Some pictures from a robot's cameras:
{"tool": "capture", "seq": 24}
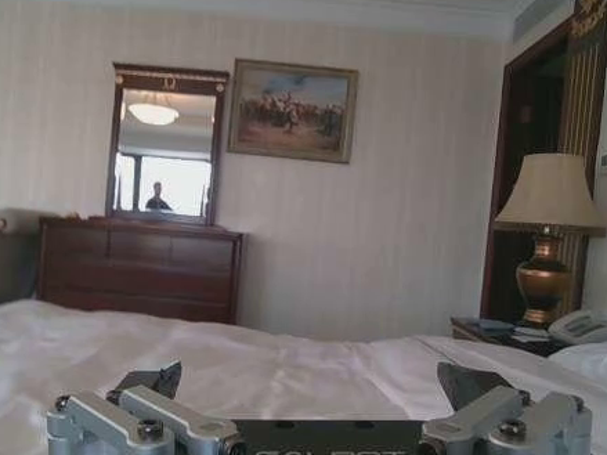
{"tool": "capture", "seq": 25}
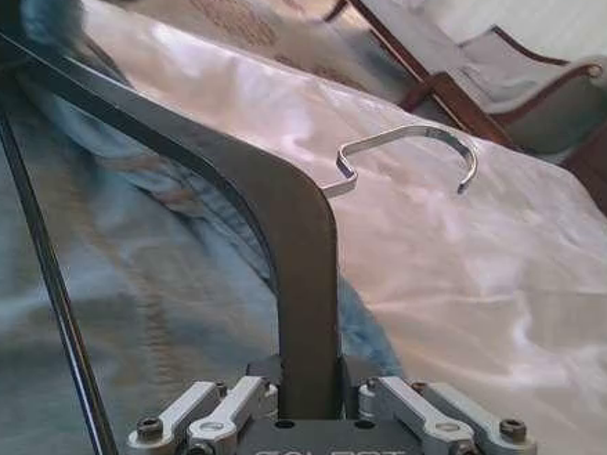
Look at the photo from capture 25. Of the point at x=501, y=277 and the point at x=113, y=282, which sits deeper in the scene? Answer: the point at x=501, y=277
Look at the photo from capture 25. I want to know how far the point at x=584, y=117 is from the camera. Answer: 2.96 meters
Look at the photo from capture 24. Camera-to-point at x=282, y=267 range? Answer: 3.57 meters
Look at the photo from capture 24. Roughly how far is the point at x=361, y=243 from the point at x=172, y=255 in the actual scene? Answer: 1.24 meters
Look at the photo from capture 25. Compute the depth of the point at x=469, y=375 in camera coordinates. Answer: 0.52 meters
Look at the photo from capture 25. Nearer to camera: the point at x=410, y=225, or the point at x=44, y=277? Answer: the point at x=44, y=277
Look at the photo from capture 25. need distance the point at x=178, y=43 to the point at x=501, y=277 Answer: 0.51 meters
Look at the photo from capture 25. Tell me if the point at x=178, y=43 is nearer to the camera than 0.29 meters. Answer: nope
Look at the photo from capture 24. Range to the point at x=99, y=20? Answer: 3.53 meters
